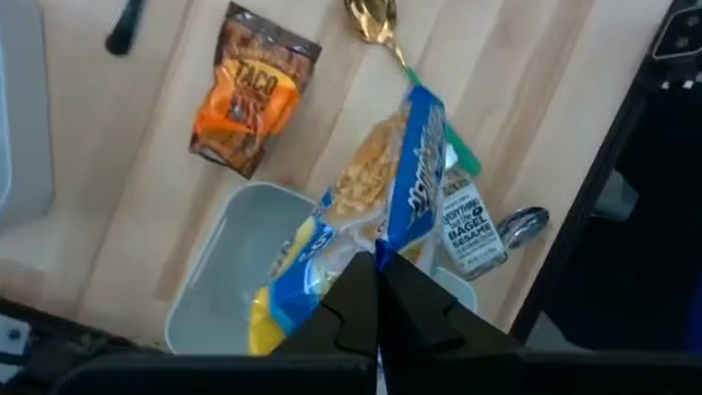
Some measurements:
1. how far point (583, 46) from the orange packet located at (249, 85)
I need it in cm. Reply in plain English.
The distance of point (583, 46) from the orange packet located at (249, 85) is about 29 cm.
2. distance camera the orange packet located at (249, 85)
I need it in cm. Reply in plain English.
The orange packet located at (249, 85) lies at roughly 32 cm from the camera.
3. How far off is the gold spoon located at (369, 3) from the grey bin located at (224, 281)? I need it in cm. Reply in plain English.
distance from the grey bin located at (224, 281) to the gold spoon located at (369, 3) is roughly 25 cm
4. Estimate the camera's range to the gold spoon located at (369, 3). I need it in cm. Reply in plain English.
The scene depth at the gold spoon located at (369, 3) is 31 cm.
